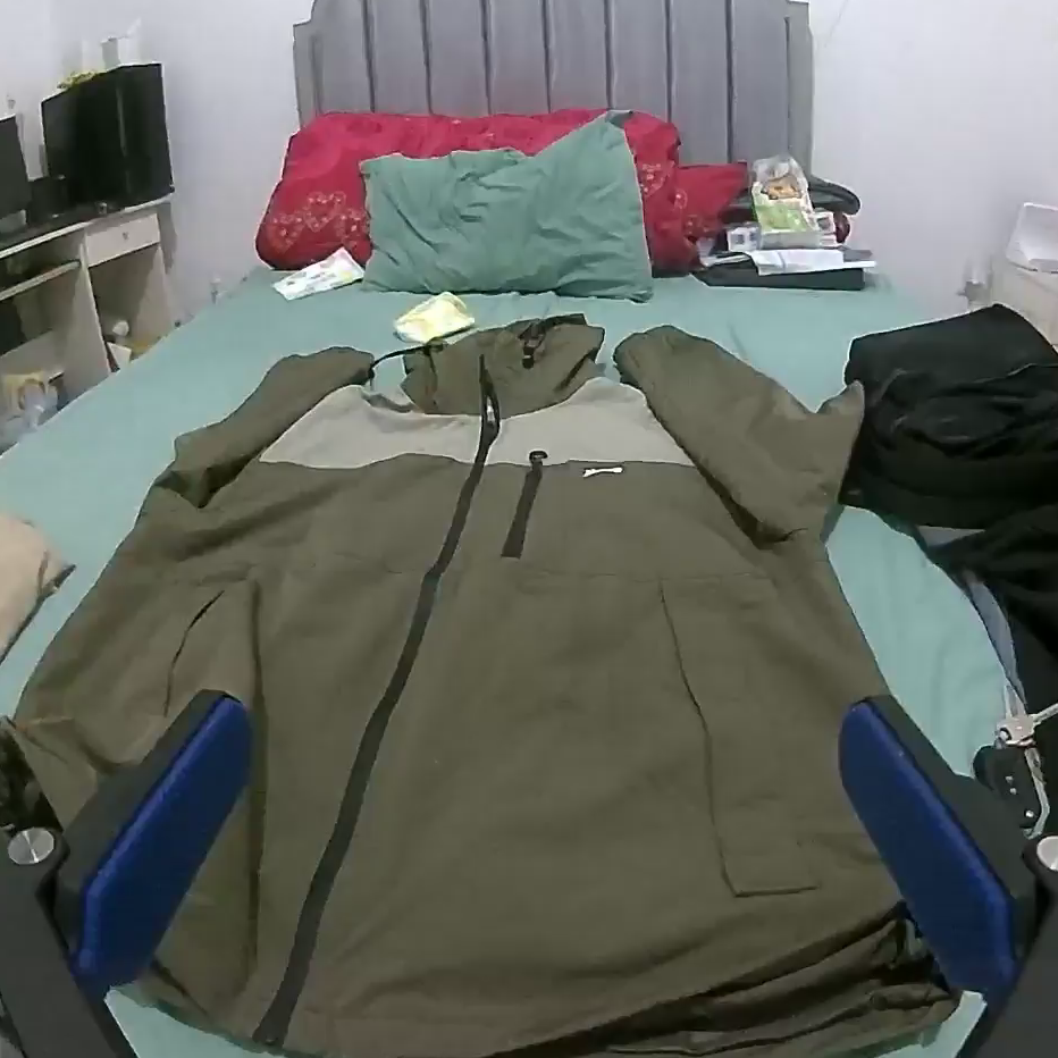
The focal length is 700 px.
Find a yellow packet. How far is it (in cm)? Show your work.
Position in the image: (441, 316)
Edge pixels: (397, 334), (466, 306)
Size in the image = √((466 - 397)² + (334 - 306)²) = 74 px
Real size ≈ 11.8 cm
Distance = focal length × real size / size in the image = 700 × 11.8 / 74 = 111.6 cm
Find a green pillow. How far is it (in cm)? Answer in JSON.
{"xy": [554, 219], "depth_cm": 117.4}
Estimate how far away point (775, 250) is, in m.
1.284
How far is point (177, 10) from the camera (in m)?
1.498
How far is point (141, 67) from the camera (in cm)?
142.9
